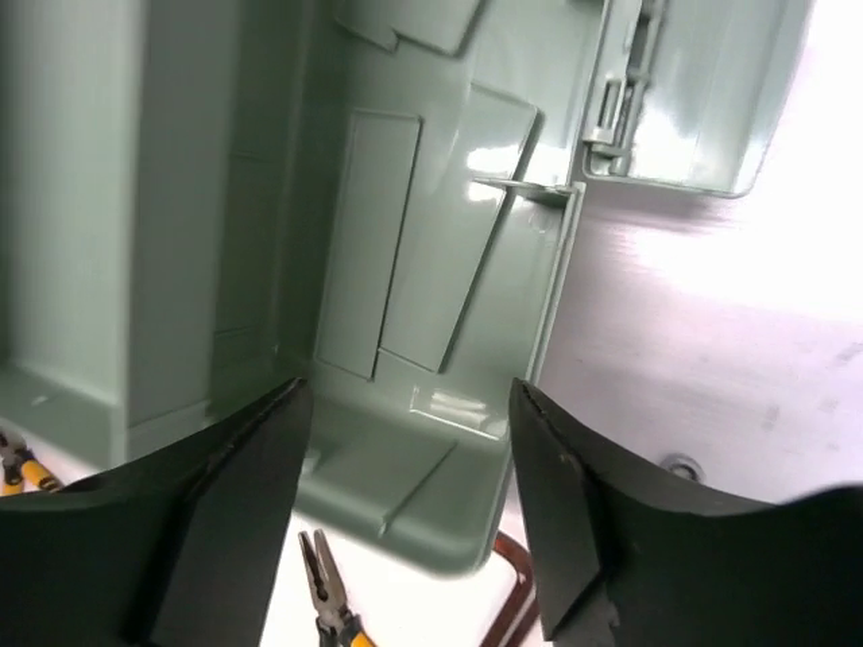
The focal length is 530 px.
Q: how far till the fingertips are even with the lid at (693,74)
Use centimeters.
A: 9.2cm
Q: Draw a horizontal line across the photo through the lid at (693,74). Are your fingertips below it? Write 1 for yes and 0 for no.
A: 1
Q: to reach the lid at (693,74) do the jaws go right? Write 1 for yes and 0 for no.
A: 1
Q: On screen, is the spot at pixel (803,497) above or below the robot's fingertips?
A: below
